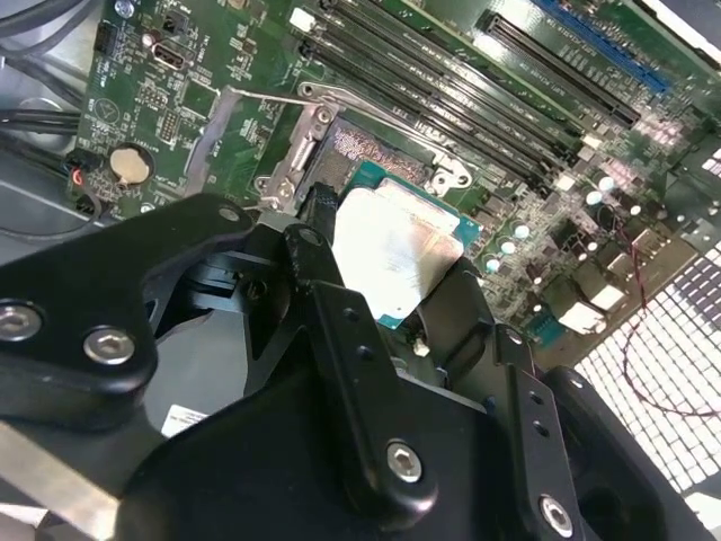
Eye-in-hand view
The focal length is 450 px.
Query: Checking: how far is the point at (x=225, y=233) from my camera right now, in cm?
Result: Around 9.6 cm.
Query: When you look at this photo, can you tell me which of the two, the point at (x=72, y=485) or the point at (x=21, y=82), is positioned farther away from the camera that took it?
Result: The point at (x=21, y=82) is the farther one.
Query: Using depth, how far is the point at (x=72, y=485) from the point at (x=564, y=200), in cm?
Result: ~25.5 cm
Query: i need the depth for the point at (x=96, y=131)
I need it in cm.
Result: 23.0 cm from the camera.
Query: What's the camera depth reading for the point at (x=214, y=180), in cm?
Result: Maybe 24.6 cm.
Query: Now find how far the point at (x=21, y=82) is from the point at (x=225, y=233). I need it in cm.
Result: 22.1 cm or so.
Query: How far off is the point at (x=564, y=200) from whoever took this picture, in cm?
Result: Roughly 24.9 cm.
Query: Tell me if the point at (x=526, y=114) is nearer to the camera than 50 cm.
Result: Yes.
